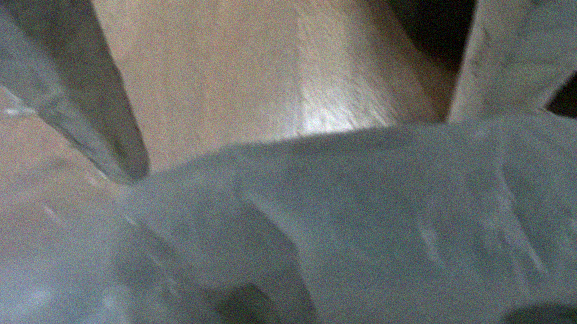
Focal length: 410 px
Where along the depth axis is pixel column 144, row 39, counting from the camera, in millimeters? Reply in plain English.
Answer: I'd estimate 661 millimetres.
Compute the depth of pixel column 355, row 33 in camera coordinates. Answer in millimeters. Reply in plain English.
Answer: About 578 millimetres from the camera.
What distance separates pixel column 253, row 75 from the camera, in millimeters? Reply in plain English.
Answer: 564 millimetres or so.
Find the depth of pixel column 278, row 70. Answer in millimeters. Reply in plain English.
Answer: Close to 559 millimetres.
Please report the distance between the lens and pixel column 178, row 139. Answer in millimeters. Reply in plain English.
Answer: Estimated at 521 millimetres.
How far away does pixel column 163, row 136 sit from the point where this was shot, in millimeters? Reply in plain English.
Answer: Roughly 530 millimetres.
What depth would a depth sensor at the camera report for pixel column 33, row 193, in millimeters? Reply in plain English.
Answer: Roughly 511 millimetres from the viewpoint.
